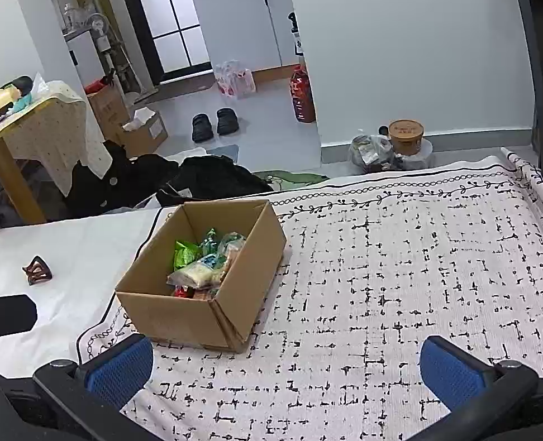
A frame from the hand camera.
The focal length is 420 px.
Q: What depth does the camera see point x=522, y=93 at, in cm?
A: around 137 cm
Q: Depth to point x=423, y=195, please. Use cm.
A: around 63 cm
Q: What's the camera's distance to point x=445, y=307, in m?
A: around 0.46 m
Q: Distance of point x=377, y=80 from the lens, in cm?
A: around 149 cm
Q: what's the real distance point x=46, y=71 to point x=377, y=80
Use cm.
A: around 142 cm
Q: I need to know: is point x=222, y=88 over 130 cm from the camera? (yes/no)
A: yes
